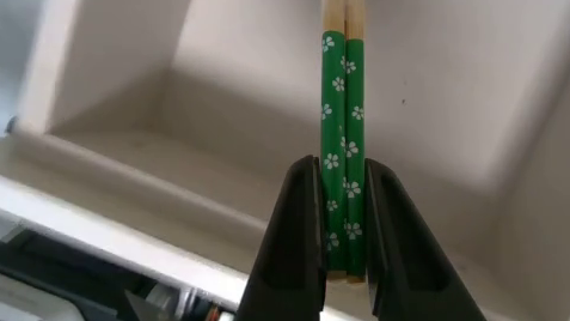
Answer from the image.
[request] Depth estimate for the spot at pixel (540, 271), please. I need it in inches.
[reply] 10.2 inches
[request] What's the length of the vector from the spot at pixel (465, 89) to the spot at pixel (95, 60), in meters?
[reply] 0.302 meters
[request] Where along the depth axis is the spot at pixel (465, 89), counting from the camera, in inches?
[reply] 13.8 inches
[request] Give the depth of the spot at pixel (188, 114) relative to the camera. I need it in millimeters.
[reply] 390 millimeters
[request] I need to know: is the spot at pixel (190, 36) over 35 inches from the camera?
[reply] No
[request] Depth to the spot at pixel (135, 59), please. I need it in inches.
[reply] 12.7 inches
